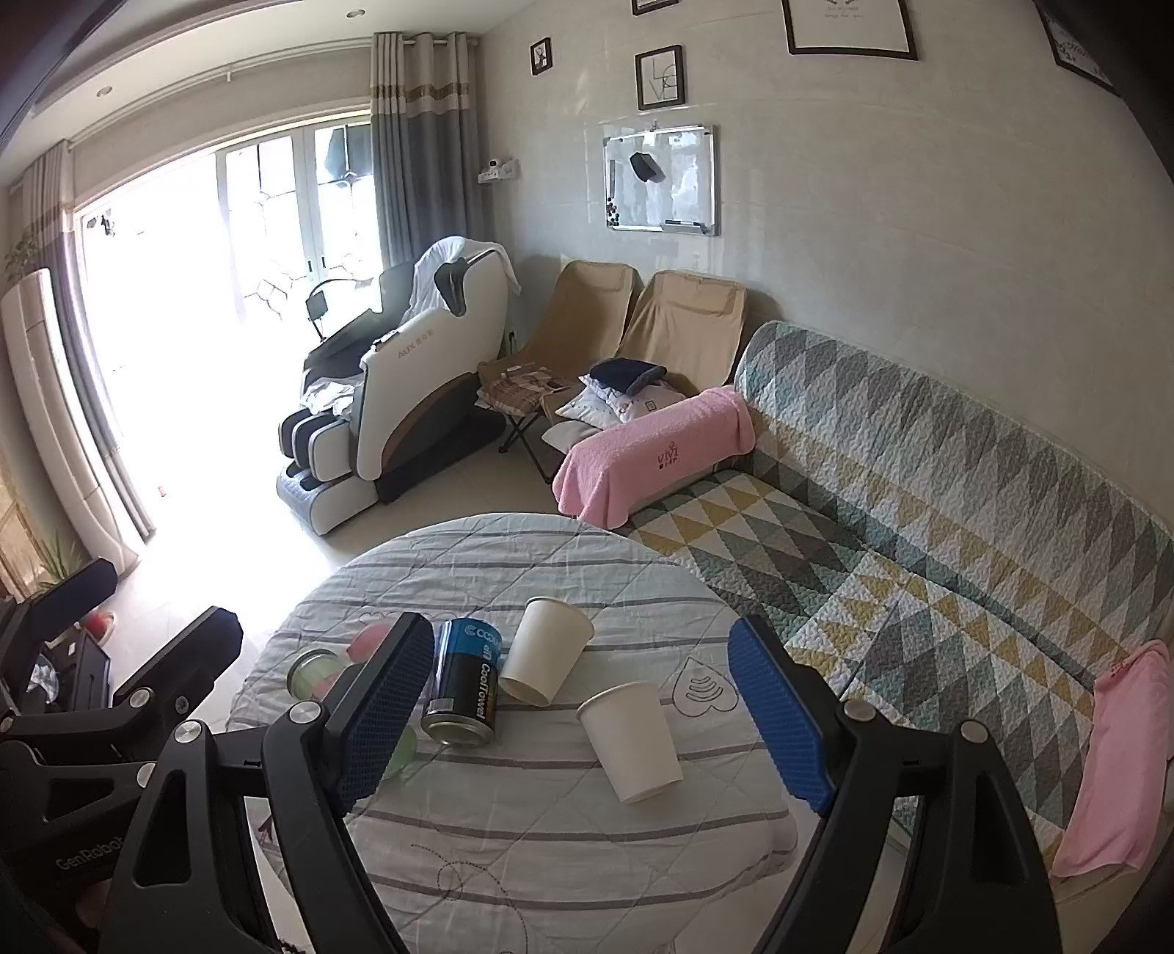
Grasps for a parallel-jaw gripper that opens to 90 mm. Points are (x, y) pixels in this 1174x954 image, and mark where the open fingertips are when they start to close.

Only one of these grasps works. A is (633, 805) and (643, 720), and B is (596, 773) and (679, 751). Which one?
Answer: B

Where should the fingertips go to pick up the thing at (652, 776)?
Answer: [[586, 760], [679, 739]]

